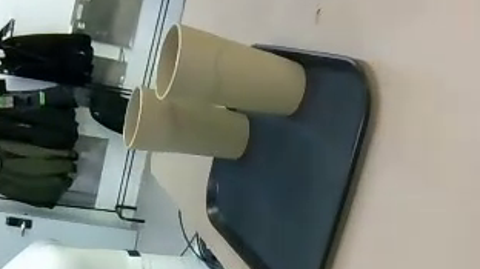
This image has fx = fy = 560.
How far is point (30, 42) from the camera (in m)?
3.886
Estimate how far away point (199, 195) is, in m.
0.908
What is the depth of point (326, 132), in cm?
56.5
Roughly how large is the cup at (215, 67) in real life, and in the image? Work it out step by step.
Physical size ≈ 17.0 cm
Endpoints: (159, 60), (305, 79)
Size in pixels = sqrt((305 - 159)^2 + (79 - 60)^2) = 147 px
